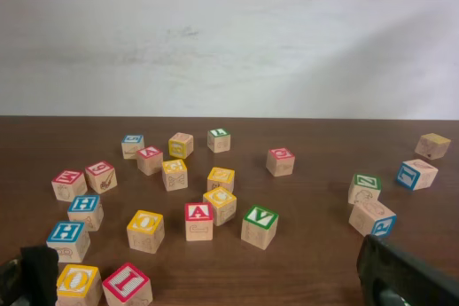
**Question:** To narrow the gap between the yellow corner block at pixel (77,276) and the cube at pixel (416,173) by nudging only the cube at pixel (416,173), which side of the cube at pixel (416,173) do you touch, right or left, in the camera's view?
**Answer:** right

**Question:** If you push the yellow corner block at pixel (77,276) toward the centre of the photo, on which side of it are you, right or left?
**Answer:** left

